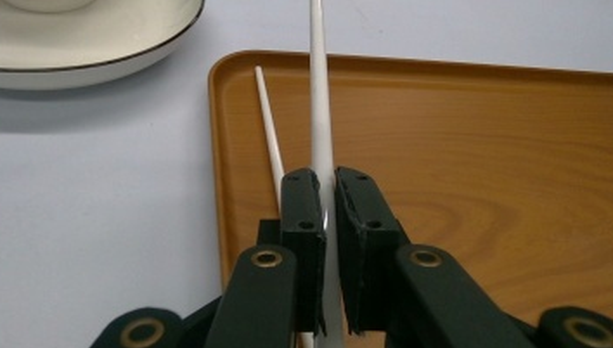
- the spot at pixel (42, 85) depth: 6.6 inches
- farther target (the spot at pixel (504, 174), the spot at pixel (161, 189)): The spot at pixel (504, 174)
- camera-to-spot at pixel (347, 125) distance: 8.9 inches
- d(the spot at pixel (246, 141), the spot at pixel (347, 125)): 2.5 inches
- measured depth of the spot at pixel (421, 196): 7.9 inches
